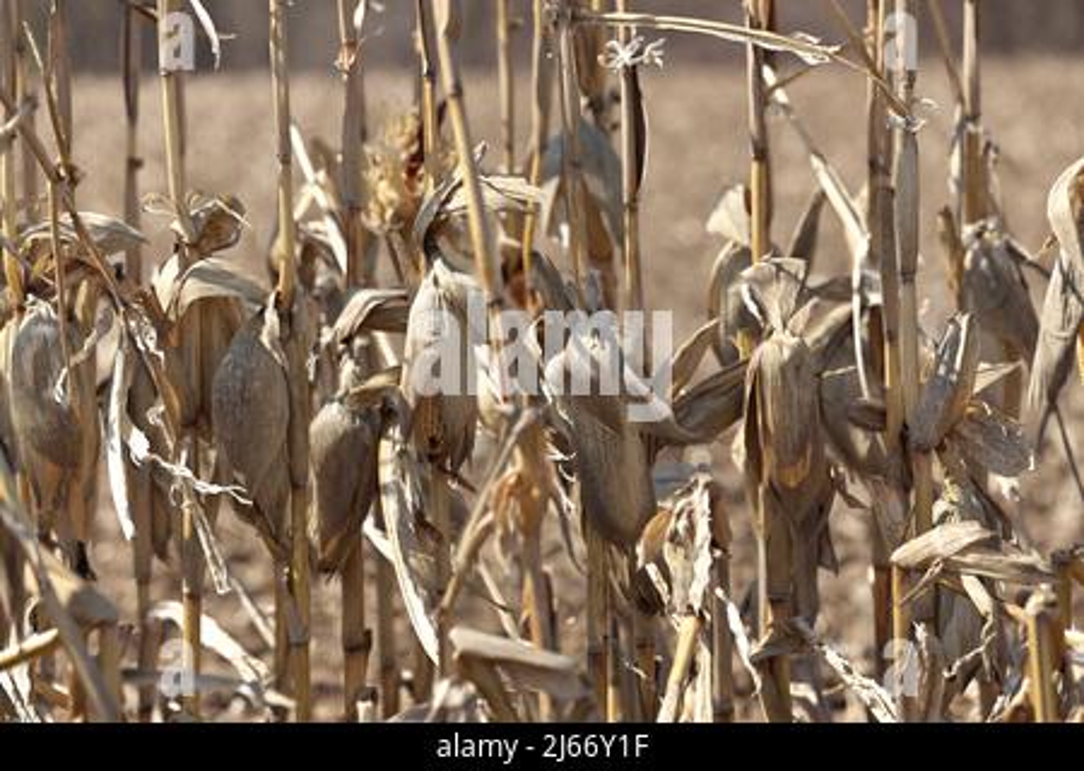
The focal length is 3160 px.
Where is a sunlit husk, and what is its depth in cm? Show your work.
Pixel: (254, 427)
Edge pixels: (244, 326), (273, 548)
Span in the image = √((273 - 244)² + (548 - 326)²) = 224 px
Physical span ≈ 19.5 cm
Distance = focal length × physical span / span in the image = 3160 × 19.5 / 224 = 275.1 cm
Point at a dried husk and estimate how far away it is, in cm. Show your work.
Pixel: (54, 422)
Edge pixels: (37, 304), (73, 545)
Span in the image = √((73 - 37)² + (545 - 304)²) = 244 px
Physical span ≈ 21.1 cm
Distance = focal length × physical span / span in the image = 3160 × 21.1 / 244 = 273.3 cm
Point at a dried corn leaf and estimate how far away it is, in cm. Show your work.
Pixel: (410, 533)
Edge pixels: (391, 420), (434, 661)
Span in the image = √((434 - 391)² + (661 - 420)²) = 245 px
Physical span ≈ 20.7 cm
Distance = focal length × physical span / span in the image = 3160 × 20.7 / 245 = 267.0 cm
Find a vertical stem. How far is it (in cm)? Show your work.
Pixel: (774, 605)
Edge pixels: (764, 485), (776, 721)
Span in the image = √((776 - 764)² + (721 - 485)²) = 236 px
Physical span ≈ 21.3 cm
Distance = focal length × physical span / span in the image = 3160 × 21.3 / 236 = 285.2 cm
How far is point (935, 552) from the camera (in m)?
2.611
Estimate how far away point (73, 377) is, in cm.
272.2
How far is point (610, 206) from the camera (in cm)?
317.9
